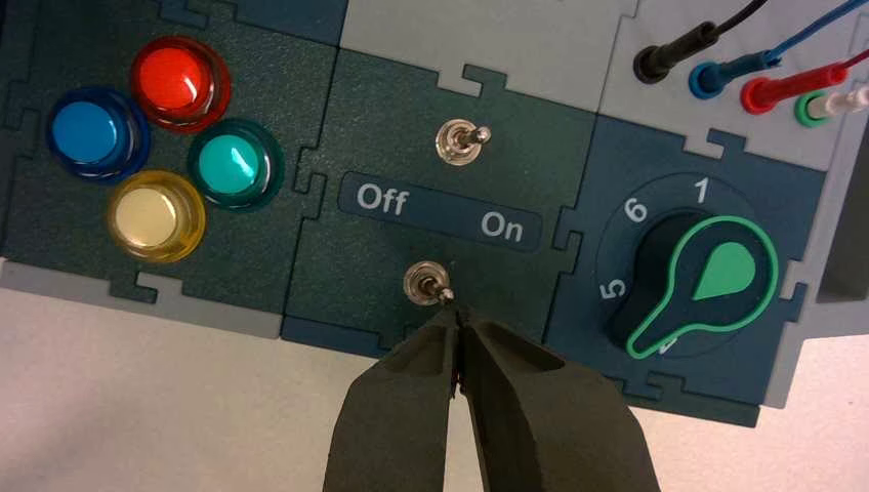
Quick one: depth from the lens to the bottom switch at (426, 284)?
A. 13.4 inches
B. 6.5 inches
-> B
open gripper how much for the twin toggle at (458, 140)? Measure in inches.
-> 0.7 inches
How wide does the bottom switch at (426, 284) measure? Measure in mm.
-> 17 millimeters
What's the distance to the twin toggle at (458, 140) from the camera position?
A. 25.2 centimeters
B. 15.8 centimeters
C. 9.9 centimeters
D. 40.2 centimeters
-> B
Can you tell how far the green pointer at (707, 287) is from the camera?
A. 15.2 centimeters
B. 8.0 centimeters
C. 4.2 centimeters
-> A
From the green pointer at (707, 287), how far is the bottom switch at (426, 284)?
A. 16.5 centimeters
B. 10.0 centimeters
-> B
